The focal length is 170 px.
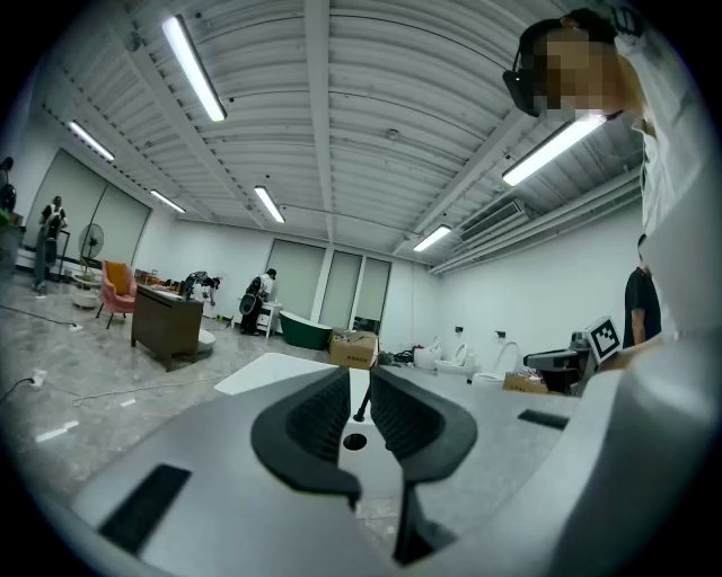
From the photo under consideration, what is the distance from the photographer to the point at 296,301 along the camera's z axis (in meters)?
4.519

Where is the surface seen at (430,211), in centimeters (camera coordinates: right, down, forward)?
(114.6, -120.2, 251.6)

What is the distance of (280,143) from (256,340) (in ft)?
12.085

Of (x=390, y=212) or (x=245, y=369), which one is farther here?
(x=390, y=212)

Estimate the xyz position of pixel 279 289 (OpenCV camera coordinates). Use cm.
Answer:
(-225.6, 11.2, 449.4)

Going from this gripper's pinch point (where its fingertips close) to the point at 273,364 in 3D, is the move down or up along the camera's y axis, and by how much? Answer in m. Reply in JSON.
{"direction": "down", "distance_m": 0.595}

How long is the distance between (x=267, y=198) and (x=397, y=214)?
7.846ft

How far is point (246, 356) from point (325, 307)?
251.5 centimetres

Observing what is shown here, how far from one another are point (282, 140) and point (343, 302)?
3879mm

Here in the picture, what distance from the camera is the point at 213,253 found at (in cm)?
419.6

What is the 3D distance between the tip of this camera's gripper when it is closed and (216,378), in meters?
2.321

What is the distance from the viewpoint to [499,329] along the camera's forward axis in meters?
2.512

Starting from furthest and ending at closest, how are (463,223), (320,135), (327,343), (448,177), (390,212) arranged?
(327,343) → (390,212) → (463,223) → (448,177) → (320,135)

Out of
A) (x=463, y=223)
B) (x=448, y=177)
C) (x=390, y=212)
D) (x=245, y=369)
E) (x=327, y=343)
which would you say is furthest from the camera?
(x=327, y=343)

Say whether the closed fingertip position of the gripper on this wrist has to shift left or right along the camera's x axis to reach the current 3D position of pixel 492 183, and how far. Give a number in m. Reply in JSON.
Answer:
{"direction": "right", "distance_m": 1.732}

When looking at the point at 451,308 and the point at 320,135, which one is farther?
the point at 451,308

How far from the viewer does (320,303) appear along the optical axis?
4.566 metres

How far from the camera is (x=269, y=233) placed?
4.551 meters

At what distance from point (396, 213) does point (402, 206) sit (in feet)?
0.802

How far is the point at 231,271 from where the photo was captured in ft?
13.936

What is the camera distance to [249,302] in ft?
11.139

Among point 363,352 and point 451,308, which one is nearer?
point 363,352

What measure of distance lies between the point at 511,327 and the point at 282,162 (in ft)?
14.829

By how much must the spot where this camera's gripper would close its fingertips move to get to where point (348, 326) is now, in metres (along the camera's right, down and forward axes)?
(-0.335, 1.094, 4.514)

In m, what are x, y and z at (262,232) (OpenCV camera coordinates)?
(-2.886, -1.556, 4.516)

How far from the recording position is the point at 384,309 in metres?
4.653

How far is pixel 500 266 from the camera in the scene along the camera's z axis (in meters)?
2.743
